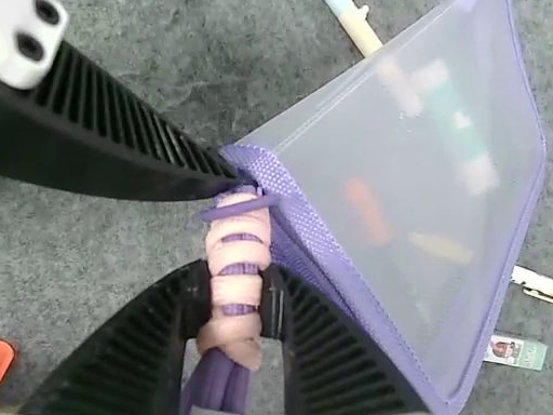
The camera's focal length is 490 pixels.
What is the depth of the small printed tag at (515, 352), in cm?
29.0
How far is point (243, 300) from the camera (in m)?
0.12
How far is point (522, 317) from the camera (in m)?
0.31
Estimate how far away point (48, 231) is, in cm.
25.4
